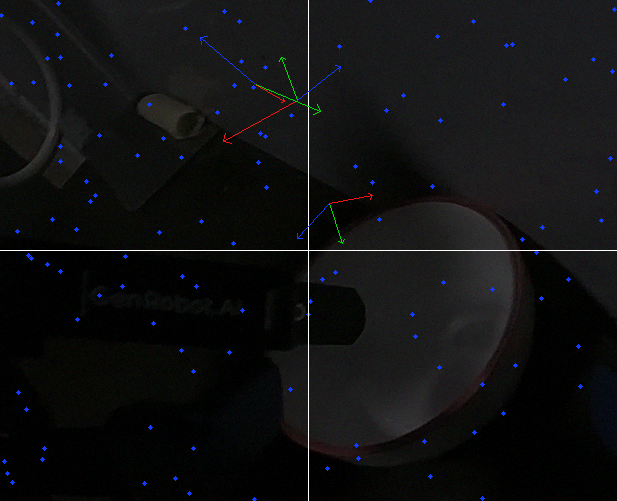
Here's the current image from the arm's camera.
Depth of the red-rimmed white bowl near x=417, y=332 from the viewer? Close to 17cm.
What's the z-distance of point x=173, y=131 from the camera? Roughly 44cm.
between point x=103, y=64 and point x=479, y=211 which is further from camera The more distant is point x=103, y=64.
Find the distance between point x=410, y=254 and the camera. Roughly 18cm.
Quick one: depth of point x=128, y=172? It's about 46cm away.
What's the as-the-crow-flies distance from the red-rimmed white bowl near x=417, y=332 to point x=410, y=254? Roughly 2cm in a straight line.
